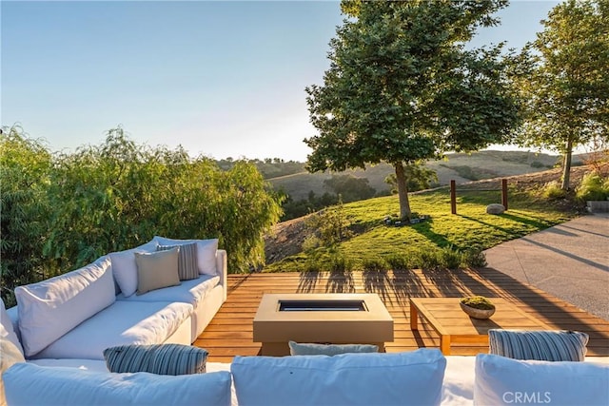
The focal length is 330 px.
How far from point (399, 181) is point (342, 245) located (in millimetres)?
2624

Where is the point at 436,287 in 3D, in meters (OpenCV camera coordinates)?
(1.63, 1.05, 4.12)

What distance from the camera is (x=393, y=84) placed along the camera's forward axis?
24.5ft

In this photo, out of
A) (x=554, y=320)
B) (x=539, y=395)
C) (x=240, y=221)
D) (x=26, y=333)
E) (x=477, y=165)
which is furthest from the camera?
(x=477, y=165)

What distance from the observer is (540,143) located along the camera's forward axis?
9.72m

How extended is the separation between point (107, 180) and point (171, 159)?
84cm

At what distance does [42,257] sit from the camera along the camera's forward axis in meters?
3.96

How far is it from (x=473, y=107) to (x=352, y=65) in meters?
2.86

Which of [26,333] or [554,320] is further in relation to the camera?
[554,320]

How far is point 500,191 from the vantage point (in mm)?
10172

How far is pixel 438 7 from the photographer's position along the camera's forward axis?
24.3 feet

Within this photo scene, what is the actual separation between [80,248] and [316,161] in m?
5.17

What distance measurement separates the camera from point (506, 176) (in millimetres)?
13883

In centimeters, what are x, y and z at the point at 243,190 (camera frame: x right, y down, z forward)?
(-90, -18, 486)

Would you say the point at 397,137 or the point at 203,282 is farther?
the point at 397,137

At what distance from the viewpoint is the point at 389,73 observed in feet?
24.4

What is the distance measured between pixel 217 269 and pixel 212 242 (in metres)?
0.30

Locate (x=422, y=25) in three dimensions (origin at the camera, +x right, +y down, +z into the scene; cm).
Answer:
(256, -388, 725)

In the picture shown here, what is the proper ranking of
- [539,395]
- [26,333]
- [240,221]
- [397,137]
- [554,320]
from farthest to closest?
[397,137] > [240,221] > [554,320] > [26,333] > [539,395]

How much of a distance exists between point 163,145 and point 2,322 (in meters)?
3.03

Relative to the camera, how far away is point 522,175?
12.1 metres

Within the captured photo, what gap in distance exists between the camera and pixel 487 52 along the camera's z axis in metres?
7.72

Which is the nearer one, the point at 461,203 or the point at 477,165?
the point at 461,203
